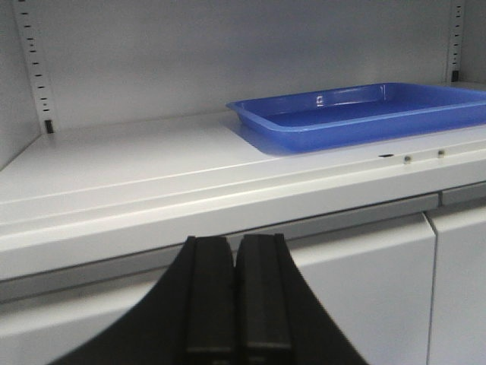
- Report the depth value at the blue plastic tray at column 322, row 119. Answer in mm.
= 579
